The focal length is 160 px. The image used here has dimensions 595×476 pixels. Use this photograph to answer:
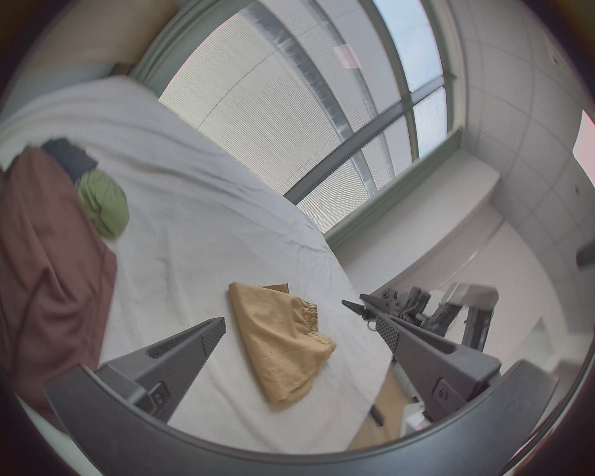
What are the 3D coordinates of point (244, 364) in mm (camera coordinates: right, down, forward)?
(-96, 227, 235)

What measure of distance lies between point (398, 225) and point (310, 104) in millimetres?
1763

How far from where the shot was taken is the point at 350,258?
2162 millimetres

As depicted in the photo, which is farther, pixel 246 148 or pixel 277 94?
pixel 246 148

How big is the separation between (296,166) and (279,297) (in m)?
1.307

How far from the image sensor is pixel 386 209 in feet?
6.534

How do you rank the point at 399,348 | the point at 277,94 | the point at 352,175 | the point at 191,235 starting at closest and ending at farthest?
the point at 399,348
the point at 191,235
the point at 277,94
the point at 352,175

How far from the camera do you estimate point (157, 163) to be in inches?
13.17

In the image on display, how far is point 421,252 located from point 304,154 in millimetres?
1774

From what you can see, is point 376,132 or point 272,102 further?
point 376,132

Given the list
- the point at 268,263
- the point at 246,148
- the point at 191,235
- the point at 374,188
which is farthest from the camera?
the point at 374,188

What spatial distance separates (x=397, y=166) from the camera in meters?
1.717

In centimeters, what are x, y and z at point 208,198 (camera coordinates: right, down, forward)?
(-28.0, -12.7, 45.9)

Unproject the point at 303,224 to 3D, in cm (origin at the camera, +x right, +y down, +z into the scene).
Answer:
(5.0, -10.7, 127.0)

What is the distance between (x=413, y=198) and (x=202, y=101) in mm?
2525

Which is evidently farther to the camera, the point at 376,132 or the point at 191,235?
the point at 376,132

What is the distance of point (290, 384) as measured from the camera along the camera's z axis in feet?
0.750

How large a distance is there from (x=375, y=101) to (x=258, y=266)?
173.2 centimetres

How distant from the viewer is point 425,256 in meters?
1.727

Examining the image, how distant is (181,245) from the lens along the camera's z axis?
0.289m

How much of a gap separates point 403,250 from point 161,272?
88.42 inches

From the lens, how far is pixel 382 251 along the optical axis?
1955mm

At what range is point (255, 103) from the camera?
886mm
